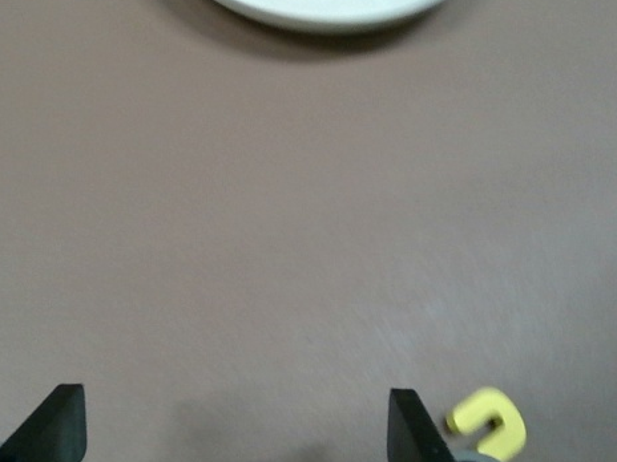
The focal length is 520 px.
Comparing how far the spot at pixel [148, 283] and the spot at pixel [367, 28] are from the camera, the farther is the spot at pixel [367, 28].
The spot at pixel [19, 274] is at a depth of eight inches.
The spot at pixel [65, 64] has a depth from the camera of ten inches.
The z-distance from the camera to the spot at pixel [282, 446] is eight inches.
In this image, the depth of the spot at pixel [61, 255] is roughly eight inches.
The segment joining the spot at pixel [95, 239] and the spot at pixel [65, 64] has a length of four inches.
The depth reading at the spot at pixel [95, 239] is eight inches.
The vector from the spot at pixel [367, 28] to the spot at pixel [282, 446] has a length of eight inches.
